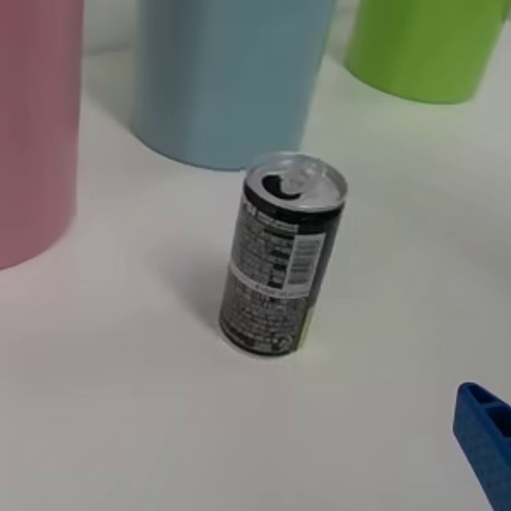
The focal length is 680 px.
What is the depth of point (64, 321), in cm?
38.5
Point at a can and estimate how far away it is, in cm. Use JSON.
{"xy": [288, 218], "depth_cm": 32.4}
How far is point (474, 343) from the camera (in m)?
0.406
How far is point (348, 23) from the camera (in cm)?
88.0
